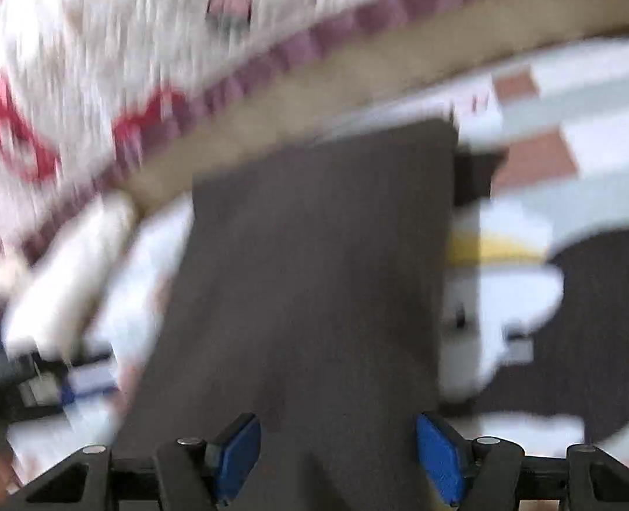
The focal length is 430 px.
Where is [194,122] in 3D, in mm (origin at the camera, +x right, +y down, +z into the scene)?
(-174, -198, 601)

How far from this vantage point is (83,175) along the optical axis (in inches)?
27.72

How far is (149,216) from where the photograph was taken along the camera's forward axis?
75.4 cm

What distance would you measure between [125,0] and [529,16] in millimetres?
493

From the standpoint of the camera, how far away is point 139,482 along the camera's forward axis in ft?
0.253

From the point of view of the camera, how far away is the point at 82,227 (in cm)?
70.0

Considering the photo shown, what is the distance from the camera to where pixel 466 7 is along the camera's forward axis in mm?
412

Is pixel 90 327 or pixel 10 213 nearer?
pixel 90 327

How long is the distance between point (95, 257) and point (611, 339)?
69.3cm

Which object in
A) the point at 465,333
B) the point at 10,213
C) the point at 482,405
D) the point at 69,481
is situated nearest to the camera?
the point at 69,481

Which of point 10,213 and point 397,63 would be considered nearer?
point 397,63

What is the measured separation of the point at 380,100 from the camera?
20.39 inches

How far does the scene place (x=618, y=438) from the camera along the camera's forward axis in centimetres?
14.5

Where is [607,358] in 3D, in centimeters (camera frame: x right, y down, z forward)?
(14.3, 4.5, 17.4)

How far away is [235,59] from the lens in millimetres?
519

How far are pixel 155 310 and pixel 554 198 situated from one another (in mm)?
430

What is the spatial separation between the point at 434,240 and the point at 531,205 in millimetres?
80

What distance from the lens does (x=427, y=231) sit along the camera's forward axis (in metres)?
0.262

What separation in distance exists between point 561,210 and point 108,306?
1.932 feet

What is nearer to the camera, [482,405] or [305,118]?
[482,405]

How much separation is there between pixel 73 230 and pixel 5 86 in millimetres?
314

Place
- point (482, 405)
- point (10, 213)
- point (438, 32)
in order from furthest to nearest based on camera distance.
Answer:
point (10, 213)
point (438, 32)
point (482, 405)

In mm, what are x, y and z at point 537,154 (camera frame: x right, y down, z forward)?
(169, -83, 300)
